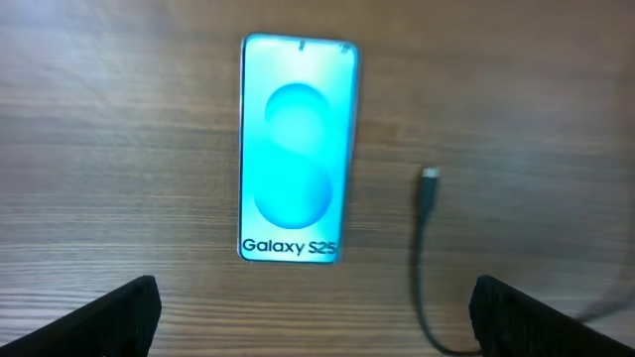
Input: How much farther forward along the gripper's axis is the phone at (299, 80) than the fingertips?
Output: The phone at (299, 80) lies ahead of the gripper tips, along the gripper axis, by 0.131 m.
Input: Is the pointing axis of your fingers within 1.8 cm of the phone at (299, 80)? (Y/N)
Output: N
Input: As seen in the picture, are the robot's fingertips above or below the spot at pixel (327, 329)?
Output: The robot's fingertips appear above the spot at pixel (327, 329) in the picture.
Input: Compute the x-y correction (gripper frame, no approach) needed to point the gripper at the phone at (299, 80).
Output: To line the gripper up with the phone at (299, 80) in its own frame, it should move 0.011 m to the left and 0.040 m up.
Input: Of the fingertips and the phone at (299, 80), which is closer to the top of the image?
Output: The phone at (299, 80) is nearer the top of the image than the fingertips.
